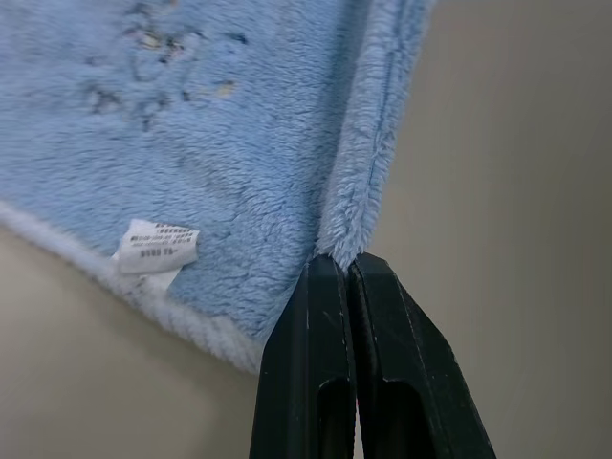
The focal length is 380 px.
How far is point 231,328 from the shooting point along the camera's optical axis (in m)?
0.094

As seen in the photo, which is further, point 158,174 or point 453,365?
point 158,174

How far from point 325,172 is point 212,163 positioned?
33 mm

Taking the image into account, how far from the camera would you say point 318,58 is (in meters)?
0.116

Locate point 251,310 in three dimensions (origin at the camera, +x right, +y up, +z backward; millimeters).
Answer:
(-14, -20, -95)

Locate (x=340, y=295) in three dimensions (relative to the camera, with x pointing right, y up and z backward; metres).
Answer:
(0.007, -0.013, -0.075)

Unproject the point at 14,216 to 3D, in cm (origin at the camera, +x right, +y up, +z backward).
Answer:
(-8.7, 0.4, -11.1)

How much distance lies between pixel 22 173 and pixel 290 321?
0.105m

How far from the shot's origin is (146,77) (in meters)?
0.131

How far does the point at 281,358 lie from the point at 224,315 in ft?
0.122

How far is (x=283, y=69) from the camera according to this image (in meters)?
0.117

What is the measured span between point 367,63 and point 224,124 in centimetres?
4.6

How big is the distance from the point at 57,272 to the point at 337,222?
0.274 feet

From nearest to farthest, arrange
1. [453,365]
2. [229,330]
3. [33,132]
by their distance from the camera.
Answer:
[453,365] < [229,330] < [33,132]

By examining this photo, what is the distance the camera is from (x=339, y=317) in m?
0.069

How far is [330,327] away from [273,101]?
76 millimetres

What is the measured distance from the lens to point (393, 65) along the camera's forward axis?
9.9 centimetres

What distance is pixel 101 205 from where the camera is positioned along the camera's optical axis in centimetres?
11.2

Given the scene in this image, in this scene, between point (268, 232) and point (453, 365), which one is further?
point (268, 232)

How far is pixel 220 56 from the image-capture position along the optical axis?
0.122 meters

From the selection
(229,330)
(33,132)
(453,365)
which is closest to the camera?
(453,365)

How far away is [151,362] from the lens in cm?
9.8

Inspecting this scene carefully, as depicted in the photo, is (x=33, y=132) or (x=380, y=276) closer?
(x=380, y=276)
